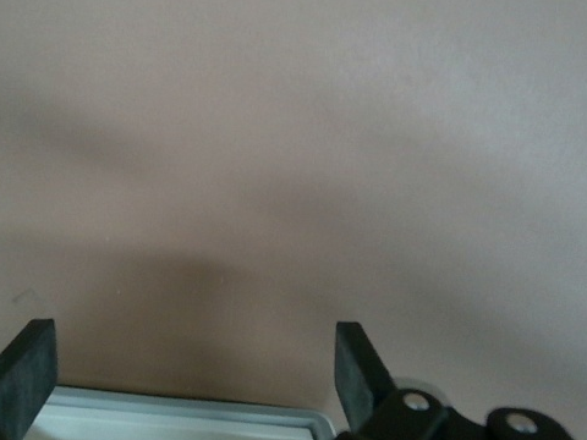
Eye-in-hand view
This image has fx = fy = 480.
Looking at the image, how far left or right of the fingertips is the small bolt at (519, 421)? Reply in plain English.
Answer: 70 mm right to line up with the small bolt at (519, 421).
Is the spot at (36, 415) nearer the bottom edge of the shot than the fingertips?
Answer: Yes.
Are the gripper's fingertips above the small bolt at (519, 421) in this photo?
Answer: Yes.
